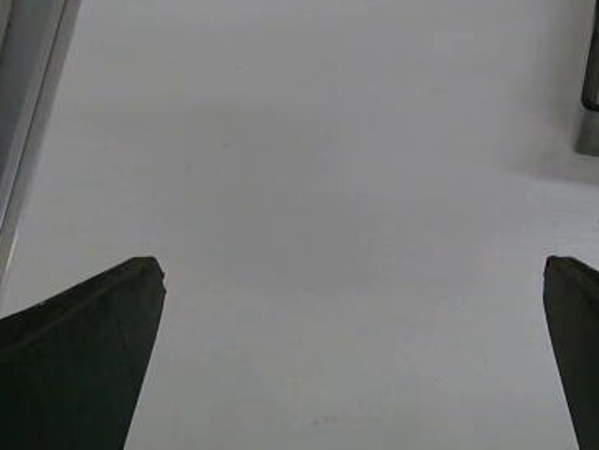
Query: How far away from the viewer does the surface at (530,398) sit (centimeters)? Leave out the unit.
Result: 30.6
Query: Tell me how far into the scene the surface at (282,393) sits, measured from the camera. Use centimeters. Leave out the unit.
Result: 34.0
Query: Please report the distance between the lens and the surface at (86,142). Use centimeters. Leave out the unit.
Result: 41.9
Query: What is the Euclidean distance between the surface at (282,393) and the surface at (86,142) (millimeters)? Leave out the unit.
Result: 202
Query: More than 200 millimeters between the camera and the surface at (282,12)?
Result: yes
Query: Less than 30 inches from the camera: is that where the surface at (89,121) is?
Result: yes
